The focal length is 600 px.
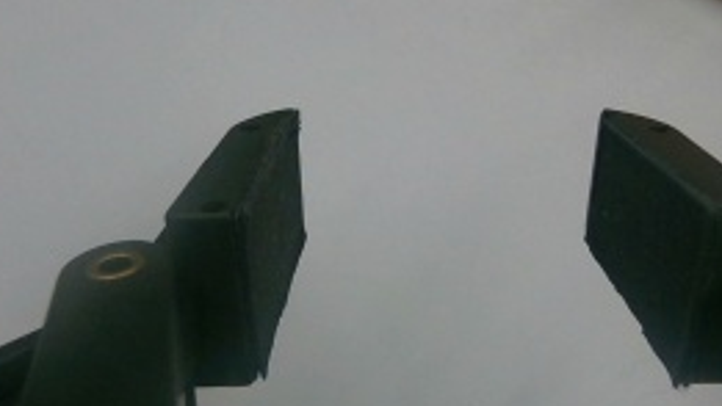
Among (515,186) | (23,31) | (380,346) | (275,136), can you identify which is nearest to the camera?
(275,136)

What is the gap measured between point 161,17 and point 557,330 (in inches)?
8.78

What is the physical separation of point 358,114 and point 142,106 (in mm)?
87

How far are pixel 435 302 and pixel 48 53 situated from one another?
7.73 inches

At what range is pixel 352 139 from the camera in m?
0.243

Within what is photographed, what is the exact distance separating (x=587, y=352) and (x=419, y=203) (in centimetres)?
7.8

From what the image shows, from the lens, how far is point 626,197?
0.092 metres

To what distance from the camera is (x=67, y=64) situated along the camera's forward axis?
0.857ft

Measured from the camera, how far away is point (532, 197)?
0.229 meters

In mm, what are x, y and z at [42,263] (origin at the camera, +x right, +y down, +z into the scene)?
(-100, 19, 200)

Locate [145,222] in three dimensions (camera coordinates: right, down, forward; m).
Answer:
(-0.073, 0.006, 0.212)

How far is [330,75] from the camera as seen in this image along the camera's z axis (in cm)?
26.7

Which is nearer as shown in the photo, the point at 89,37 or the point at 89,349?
the point at 89,349

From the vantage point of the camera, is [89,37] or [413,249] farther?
[89,37]

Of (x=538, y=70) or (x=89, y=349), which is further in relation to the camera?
(x=538, y=70)

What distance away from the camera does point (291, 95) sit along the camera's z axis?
0.258m

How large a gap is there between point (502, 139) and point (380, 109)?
2.09 inches

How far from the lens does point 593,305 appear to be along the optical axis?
0.201 metres

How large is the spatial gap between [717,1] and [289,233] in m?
0.346

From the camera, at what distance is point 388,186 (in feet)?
0.751

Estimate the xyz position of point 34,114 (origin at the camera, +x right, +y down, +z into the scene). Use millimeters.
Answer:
(-125, -34, 241)

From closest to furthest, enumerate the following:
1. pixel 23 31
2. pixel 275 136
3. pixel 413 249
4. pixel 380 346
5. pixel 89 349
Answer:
pixel 89 349, pixel 275 136, pixel 380 346, pixel 413 249, pixel 23 31

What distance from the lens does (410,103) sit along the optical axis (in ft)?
0.850
